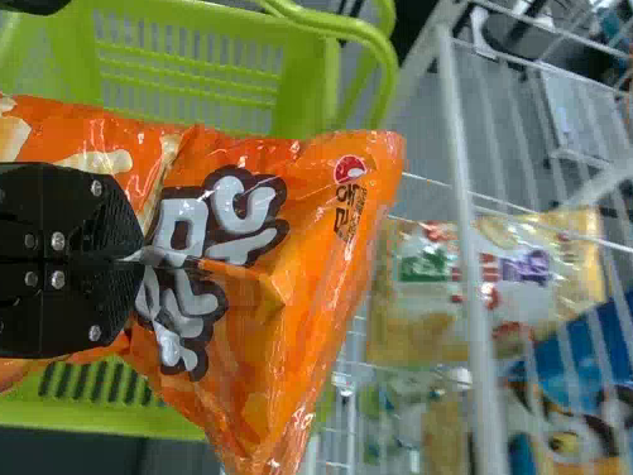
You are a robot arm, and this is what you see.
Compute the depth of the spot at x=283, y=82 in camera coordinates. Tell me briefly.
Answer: The range from the camera to the spot at x=283, y=82 is 47.2 centimeters.
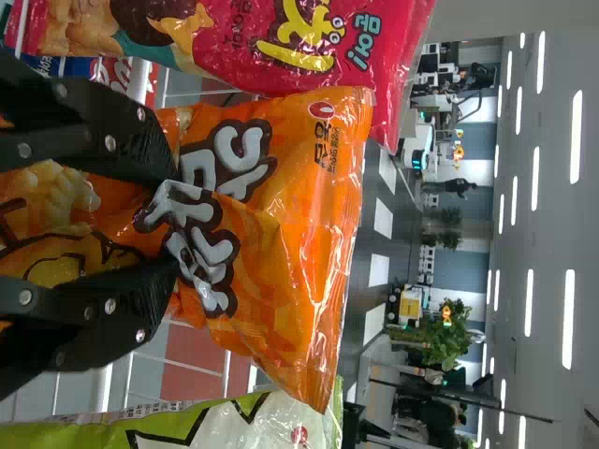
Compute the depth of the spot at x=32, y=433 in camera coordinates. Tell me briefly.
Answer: The range from the camera to the spot at x=32, y=433 is 17.4 centimeters.
